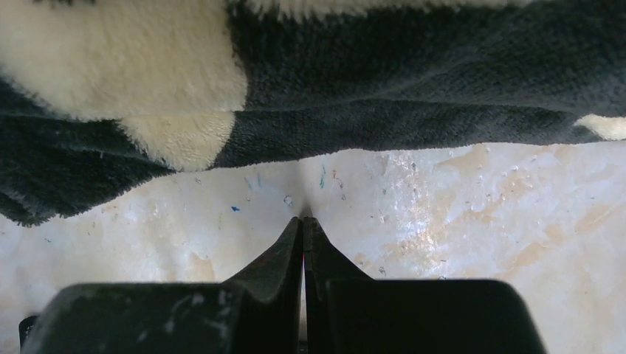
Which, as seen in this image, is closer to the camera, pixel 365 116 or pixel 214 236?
pixel 365 116

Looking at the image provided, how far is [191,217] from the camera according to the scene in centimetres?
15.3

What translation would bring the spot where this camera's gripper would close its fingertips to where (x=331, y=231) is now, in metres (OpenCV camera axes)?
(0.013, 0.004, 0.004)

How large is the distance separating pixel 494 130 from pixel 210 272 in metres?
0.14

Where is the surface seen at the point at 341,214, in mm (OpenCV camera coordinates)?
(13, 17, 152)

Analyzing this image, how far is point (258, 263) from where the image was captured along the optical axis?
3.57 inches

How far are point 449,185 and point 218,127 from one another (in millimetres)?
109

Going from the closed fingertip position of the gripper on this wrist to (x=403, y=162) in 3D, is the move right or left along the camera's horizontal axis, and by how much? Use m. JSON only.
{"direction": "right", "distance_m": 0.046}

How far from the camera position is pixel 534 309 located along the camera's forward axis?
0.16 m

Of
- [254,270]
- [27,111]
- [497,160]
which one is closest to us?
[27,111]

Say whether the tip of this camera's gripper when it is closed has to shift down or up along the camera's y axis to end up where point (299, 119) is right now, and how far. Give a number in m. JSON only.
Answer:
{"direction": "up", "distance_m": 0.038}

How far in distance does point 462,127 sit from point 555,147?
77mm

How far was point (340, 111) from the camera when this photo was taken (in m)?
0.09

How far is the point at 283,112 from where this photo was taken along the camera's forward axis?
88 mm

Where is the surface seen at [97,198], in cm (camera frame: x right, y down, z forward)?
(-7.0, 0.6, 10.3)

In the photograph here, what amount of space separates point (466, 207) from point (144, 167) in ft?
0.45

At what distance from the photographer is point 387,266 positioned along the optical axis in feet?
0.51

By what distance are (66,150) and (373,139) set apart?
9.2 cm

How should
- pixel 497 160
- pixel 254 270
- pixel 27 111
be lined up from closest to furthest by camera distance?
1. pixel 27 111
2. pixel 254 270
3. pixel 497 160

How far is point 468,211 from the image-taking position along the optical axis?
5.93 inches

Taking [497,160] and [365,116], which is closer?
[365,116]

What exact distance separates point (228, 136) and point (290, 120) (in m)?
0.02

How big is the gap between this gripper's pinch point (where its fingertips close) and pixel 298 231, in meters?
0.03

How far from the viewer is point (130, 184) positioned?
0.361ft

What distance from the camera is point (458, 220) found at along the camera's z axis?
0.15m

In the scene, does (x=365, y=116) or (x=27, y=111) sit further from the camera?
(x=365, y=116)

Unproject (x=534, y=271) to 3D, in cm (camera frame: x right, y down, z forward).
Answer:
(10.8, 4.5, 15.4)
